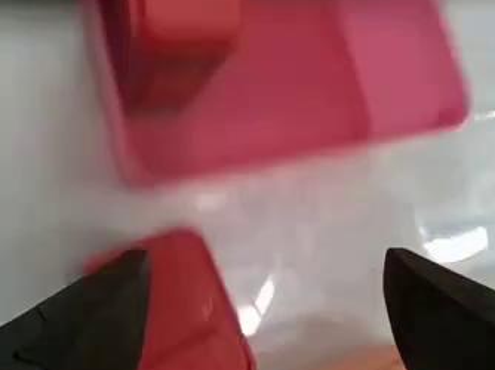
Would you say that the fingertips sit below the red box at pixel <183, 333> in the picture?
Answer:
no
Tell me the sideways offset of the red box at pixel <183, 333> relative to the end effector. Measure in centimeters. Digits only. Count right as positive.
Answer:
-2.6
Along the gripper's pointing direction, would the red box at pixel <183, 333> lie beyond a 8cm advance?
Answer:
no
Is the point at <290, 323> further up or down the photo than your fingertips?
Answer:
down
